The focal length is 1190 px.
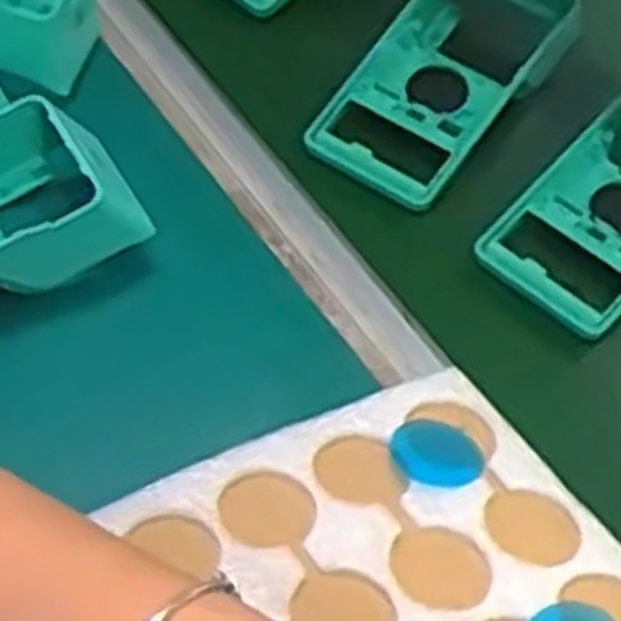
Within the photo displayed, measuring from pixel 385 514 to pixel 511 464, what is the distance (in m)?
0.055

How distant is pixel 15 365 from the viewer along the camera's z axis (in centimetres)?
57.1

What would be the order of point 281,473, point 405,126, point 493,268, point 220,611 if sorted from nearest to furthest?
point 220,611 < point 281,473 < point 493,268 < point 405,126

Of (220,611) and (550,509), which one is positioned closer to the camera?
(220,611)

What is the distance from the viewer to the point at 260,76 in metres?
0.770

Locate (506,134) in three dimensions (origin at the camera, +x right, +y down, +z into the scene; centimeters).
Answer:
(11.6, -10.4, 73.1)

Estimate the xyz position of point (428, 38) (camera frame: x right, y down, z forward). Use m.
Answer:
(0.070, -0.161, 0.735)

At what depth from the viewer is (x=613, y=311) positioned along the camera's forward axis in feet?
2.010

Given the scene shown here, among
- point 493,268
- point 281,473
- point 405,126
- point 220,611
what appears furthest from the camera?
point 405,126

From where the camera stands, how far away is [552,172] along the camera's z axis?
654 mm

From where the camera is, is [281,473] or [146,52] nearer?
[281,473]

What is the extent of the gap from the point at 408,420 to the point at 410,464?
21 mm

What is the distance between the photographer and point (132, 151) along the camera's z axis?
665 millimetres

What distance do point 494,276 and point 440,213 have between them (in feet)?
0.193

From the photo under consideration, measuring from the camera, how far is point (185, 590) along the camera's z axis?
29.7 cm

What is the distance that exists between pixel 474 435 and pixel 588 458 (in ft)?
0.445

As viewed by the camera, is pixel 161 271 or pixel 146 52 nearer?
pixel 161 271

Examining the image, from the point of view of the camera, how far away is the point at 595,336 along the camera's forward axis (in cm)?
61.3

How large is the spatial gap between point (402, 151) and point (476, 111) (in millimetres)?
46

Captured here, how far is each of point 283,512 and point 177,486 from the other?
3.9 centimetres

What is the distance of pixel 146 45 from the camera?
719 mm

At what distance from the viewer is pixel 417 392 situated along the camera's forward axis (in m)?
0.462

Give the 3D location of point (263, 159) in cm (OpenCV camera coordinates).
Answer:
(-2.8, -8.7, 70.6)
